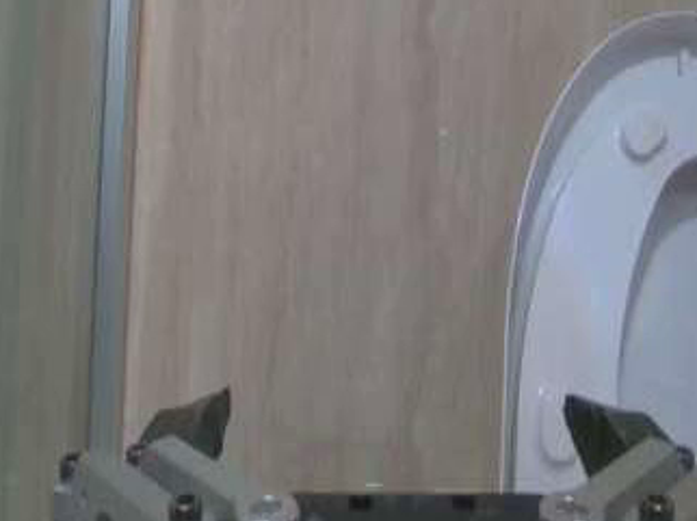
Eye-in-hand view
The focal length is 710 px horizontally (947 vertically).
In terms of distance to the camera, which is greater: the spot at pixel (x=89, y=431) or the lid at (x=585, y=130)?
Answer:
Probably the spot at pixel (x=89, y=431).
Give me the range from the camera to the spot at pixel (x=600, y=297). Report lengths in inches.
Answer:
I'd estimate 22.4 in.
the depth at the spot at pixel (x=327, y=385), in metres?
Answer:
The depth is 0.847 m.
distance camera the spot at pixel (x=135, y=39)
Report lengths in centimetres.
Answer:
Roughly 83.4 cm from the viewpoint.
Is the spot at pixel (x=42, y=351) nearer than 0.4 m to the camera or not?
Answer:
No
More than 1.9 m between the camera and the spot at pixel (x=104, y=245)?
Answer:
No
